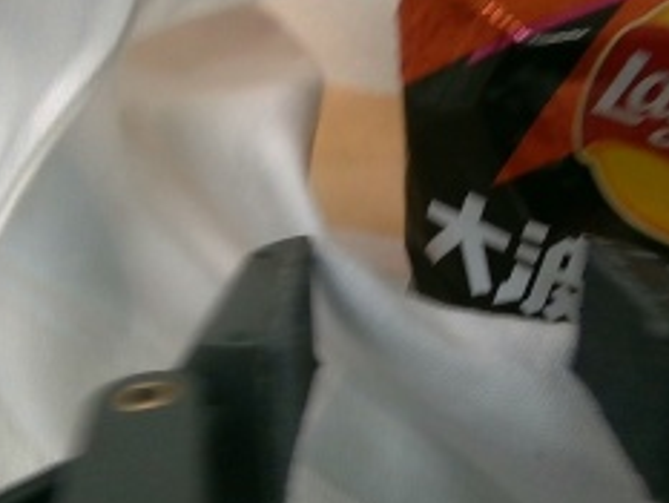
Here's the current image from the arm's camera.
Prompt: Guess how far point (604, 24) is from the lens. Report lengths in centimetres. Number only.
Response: 11.1

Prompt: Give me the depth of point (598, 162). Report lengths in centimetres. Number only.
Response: 12.3

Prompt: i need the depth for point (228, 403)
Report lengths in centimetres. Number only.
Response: 7.3

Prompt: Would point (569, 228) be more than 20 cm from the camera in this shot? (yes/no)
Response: no

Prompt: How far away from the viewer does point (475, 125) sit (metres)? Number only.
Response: 0.131

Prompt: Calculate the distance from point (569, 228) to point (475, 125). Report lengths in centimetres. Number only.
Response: 3.0

